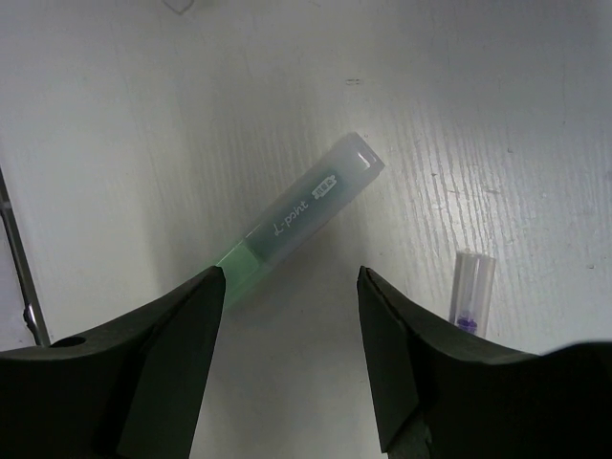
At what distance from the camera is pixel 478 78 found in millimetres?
166

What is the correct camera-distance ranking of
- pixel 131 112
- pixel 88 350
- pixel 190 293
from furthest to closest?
pixel 131 112 > pixel 190 293 > pixel 88 350

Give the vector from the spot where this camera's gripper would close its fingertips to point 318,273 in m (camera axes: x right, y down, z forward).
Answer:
(0.013, 0.003, 0.040)

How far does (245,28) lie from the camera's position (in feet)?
0.588

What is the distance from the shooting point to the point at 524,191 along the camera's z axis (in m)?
0.169

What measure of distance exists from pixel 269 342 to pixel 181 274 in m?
0.059

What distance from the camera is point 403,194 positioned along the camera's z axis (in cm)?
17.8

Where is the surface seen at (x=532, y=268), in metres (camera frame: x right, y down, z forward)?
(0.105, 0.015, 0.173)

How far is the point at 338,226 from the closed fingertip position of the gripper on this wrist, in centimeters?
4.7

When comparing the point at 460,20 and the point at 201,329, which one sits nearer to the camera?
the point at 201,329

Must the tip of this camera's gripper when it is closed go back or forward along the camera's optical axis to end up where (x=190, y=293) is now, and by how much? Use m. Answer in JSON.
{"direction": "back", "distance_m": 0.038}

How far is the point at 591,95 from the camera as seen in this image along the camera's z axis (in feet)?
0.526

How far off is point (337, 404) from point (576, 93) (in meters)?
0.185

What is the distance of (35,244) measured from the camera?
212 millimetres

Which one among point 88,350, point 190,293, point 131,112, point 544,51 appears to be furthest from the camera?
point 131,112

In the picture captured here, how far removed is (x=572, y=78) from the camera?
16.1cm

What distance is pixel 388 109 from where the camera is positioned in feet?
0.571

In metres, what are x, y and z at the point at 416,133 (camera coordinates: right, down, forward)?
(0.051, -0.047, 0.173)

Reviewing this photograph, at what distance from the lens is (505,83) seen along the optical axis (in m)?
0.165

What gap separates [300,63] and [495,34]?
3.45 inches

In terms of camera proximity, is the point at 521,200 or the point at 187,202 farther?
the point at 187,202

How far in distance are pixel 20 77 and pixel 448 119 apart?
0.737 feet

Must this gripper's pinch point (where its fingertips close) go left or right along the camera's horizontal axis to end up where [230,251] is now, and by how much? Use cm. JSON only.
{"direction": "left", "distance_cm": 3.0}

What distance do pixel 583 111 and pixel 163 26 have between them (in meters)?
0.201

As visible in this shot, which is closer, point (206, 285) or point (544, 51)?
point (206, 285)

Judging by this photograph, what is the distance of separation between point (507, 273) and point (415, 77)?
0.100 metres

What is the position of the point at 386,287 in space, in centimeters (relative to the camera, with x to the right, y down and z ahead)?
(2.6, 1.7, 11.9)
